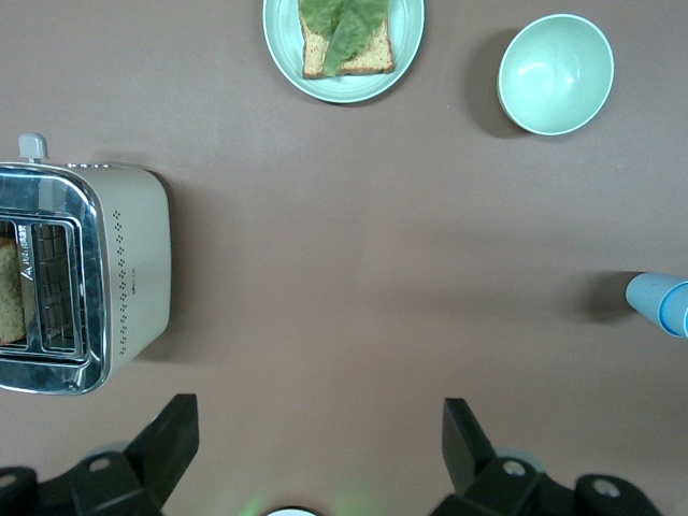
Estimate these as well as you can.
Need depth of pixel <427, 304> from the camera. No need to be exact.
61 cm.

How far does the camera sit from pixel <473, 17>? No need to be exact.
53 cm.

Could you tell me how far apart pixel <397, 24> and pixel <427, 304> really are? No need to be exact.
38 cm.

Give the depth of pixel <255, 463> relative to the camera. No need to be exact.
68 cm.

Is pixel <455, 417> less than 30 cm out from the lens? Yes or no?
Yes.

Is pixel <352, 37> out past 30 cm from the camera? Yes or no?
Yes.

